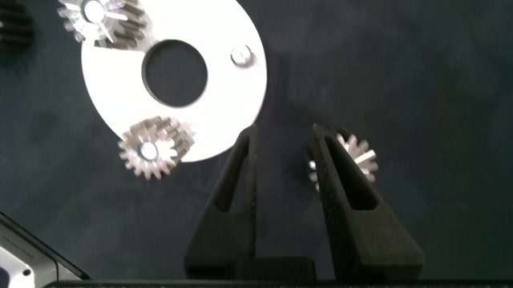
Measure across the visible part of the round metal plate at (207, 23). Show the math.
Real span ≈ 13.8 cm
Edge pixels: (85, 80), (266, 80)
Span in the image = 266 − 85 = 181 px
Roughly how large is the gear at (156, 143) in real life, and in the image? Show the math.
Real span ≈ 4.7 cm
Edge pixels: (133, 168), (177, 121)
Span in the image = √((177 − 133)² + (168 − 121)²) = 64 px
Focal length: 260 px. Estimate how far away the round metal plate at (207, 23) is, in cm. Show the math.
Distance = focal length × real span ÷ span in the image = 260 × 13.8 ÷ 181 = 19.8 cm
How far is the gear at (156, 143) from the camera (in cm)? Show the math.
Distance = focal length × real span ÷ span in the image = 260 × 4.7 ÷ 64 = 19.1 cm
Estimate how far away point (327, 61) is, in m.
0.195
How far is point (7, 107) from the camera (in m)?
0.211
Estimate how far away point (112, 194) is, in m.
0.233
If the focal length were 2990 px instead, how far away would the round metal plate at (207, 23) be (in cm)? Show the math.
Distance = focal length × real span ÷ span in the image = 2990 × 13.8 ÷ 181 = 228.0 cm
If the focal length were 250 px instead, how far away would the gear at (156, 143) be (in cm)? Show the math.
Distance = focal length × real span ÷ span in the image = 250 × 4.7 ÷ 64 = 18.4 cm
